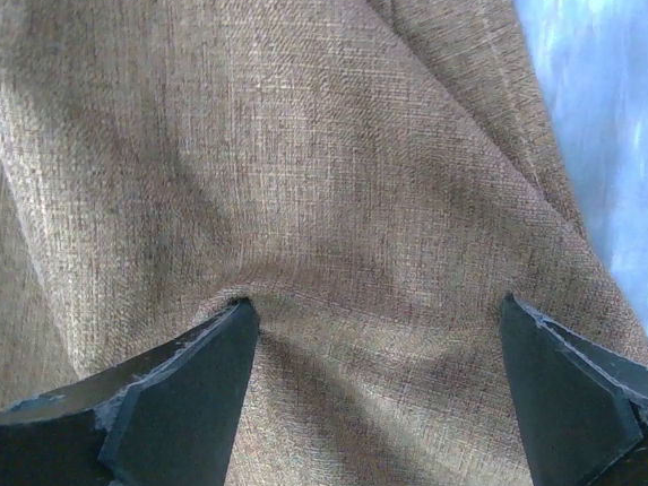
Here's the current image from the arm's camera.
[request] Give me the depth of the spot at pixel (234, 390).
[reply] ~0.128 m
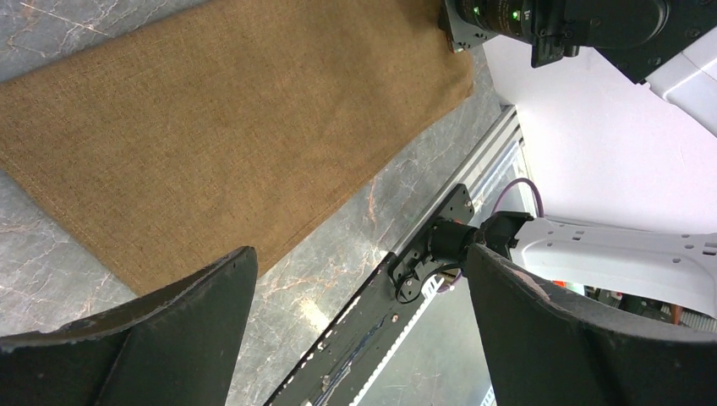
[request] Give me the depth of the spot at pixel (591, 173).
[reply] ~0.671 m
